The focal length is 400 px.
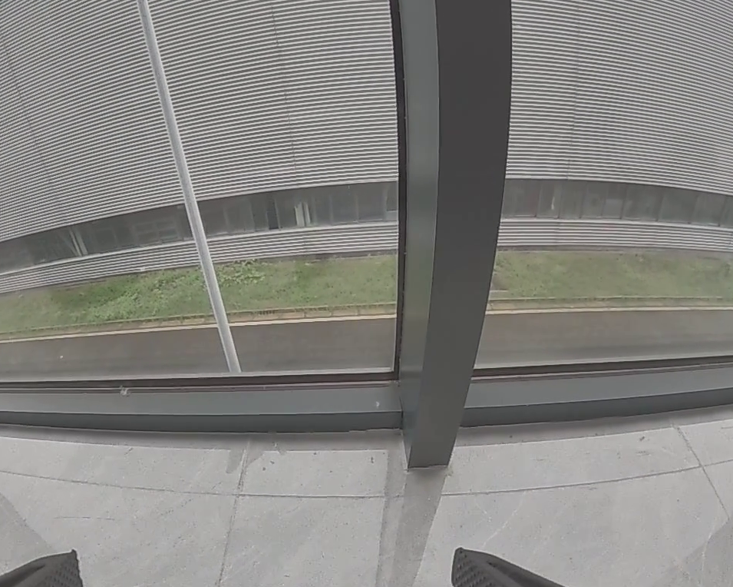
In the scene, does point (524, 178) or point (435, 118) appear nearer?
point (435, 118)

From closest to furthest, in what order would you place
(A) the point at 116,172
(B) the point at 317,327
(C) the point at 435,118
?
(C) the point at 435,118, (A) the point at 116,172, (B) the point at 317,327

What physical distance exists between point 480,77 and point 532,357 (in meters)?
0.482

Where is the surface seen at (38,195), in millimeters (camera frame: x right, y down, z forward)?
(-467, -166, 457)

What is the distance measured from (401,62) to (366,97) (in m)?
0.057

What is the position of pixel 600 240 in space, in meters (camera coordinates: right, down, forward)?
(0.355, -0.085, 0.590)

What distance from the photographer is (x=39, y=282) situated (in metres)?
0.524

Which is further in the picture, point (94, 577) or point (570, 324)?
point (570, 324)

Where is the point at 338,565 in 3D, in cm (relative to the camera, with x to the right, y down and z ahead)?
(-2.0, 34.5, 44.2)

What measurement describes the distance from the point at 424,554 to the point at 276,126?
1.875 ft

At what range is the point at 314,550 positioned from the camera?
0.458 m

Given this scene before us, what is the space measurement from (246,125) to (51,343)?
1.798 ft

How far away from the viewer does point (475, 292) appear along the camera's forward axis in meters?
0.443

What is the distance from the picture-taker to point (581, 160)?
1.750 ft

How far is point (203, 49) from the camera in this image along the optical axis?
413 millimetres

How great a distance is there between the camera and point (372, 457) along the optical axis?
0.590 m

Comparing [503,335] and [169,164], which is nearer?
[169,164]

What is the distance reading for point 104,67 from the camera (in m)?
0.399

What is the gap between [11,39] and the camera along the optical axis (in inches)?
13.84

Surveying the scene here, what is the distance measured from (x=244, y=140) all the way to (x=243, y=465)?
0.474 meters

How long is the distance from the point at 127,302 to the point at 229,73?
1.254ft

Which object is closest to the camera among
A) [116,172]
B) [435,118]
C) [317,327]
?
[435,118]

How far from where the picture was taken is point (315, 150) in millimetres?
490
